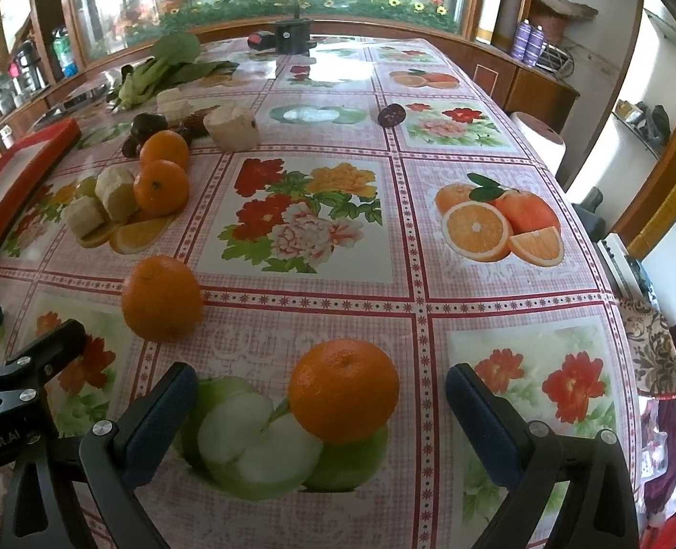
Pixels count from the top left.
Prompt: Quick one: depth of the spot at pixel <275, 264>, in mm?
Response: Its depth is about 140 mm.

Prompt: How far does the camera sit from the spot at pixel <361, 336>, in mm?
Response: Somewhere near 122 mm.

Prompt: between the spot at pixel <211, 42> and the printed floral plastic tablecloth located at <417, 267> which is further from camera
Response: The spot at pixel <211, 42> is further.

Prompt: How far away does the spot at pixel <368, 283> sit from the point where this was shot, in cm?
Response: 13.6 cm, roughly.

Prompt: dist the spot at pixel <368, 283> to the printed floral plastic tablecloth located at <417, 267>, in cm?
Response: They're about 2.7 cm apart.

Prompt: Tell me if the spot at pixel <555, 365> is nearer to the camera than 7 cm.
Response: no

